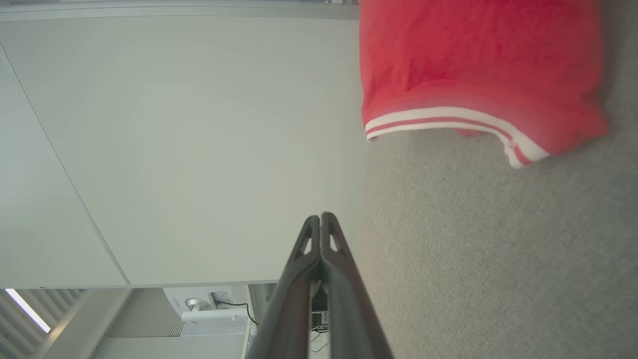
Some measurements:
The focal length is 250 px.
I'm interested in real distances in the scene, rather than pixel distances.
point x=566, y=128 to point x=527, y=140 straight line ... 1.6 cm
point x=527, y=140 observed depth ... 12.0 cm
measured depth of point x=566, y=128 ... 10.5 cm
